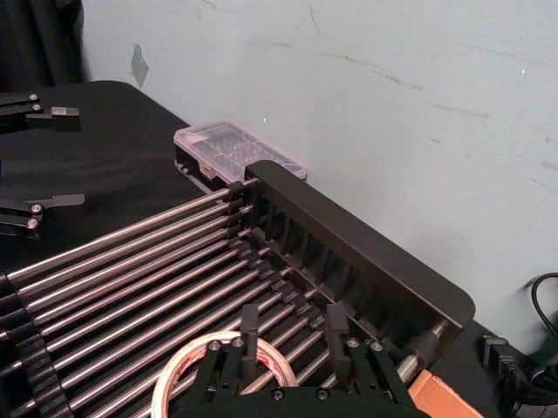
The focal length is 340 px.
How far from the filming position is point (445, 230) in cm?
30.6

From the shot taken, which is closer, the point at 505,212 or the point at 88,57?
the point at 505,212

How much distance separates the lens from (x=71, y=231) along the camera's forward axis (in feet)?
1.150

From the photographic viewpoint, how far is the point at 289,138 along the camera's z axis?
0.414 metres

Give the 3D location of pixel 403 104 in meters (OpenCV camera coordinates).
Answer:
(0.104, -0.094, 0.292)

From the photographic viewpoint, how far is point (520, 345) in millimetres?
294

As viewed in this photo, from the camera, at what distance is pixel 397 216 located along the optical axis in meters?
0.340

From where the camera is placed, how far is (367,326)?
0.276 metres

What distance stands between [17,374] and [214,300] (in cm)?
13.8

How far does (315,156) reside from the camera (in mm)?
393

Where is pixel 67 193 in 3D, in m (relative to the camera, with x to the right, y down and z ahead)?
(-0.248, -0.024, 0.396)

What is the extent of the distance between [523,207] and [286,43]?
273 mm

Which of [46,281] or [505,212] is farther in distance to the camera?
[505,212]

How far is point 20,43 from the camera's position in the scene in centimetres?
72.2

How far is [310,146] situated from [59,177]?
12.13 inches

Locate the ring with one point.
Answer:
(185, 377)

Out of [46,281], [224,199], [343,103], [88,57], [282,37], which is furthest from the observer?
[88,57]
